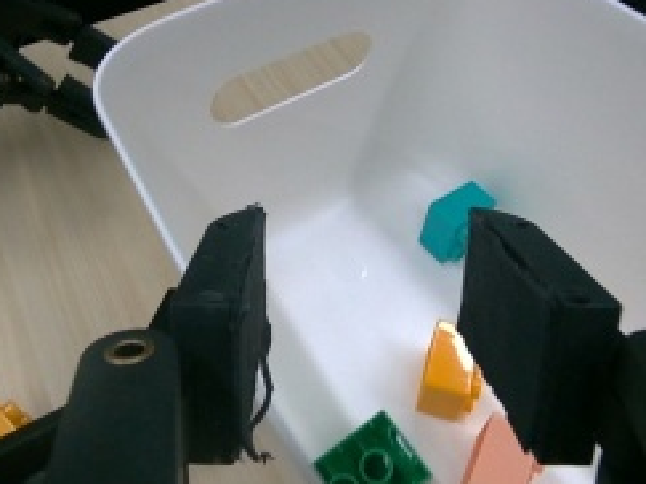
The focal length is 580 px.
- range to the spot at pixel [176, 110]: 9 inches.
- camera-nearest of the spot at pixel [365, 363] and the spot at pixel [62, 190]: The spot at pixel [365, 363].
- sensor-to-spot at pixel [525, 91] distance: 10 inches.
